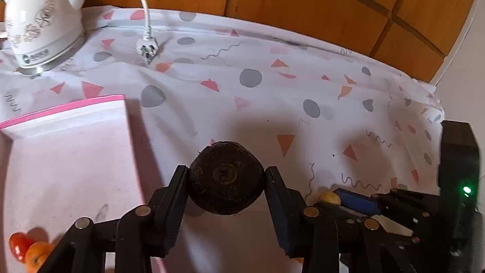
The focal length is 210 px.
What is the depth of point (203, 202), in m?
0.103
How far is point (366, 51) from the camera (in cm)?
43.2
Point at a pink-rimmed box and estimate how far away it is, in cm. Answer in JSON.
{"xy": [57, 112], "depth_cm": 17.0}
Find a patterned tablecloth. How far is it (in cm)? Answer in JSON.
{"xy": [262, 96], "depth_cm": 27.9}
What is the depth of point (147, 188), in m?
0.164
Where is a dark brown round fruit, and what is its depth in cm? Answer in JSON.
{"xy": [225, 178], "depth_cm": 10.4}
